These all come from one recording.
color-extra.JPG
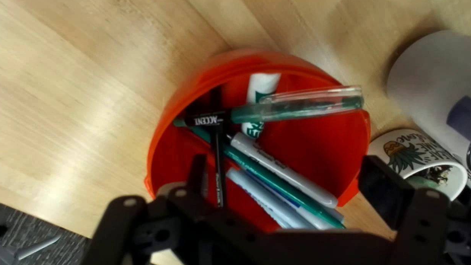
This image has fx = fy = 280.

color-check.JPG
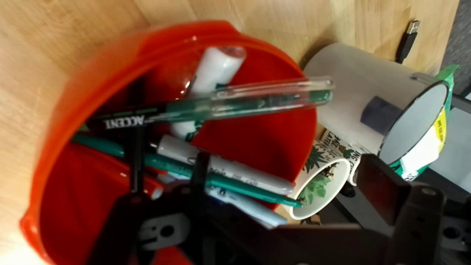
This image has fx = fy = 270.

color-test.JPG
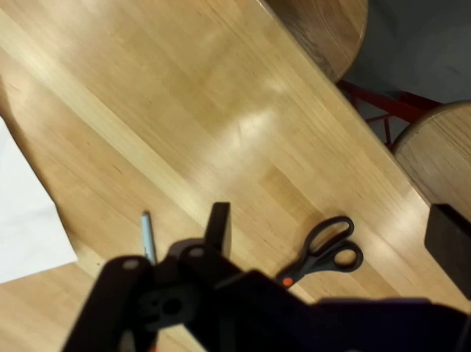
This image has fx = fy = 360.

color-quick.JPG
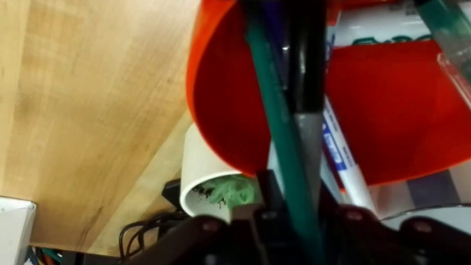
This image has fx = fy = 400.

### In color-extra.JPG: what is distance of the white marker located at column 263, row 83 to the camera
~161 mm

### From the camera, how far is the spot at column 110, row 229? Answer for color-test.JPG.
~400 mm

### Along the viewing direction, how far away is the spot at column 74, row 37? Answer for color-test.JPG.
~343 mm

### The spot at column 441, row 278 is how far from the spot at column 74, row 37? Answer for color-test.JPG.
~476 mm

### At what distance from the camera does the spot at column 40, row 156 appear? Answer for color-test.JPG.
~376 mm

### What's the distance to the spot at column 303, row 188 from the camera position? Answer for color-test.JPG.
~387 mm

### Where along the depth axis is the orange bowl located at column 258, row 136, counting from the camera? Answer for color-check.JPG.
~194 mm

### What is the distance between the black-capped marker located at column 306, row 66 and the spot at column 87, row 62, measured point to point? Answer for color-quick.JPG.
~150 mm

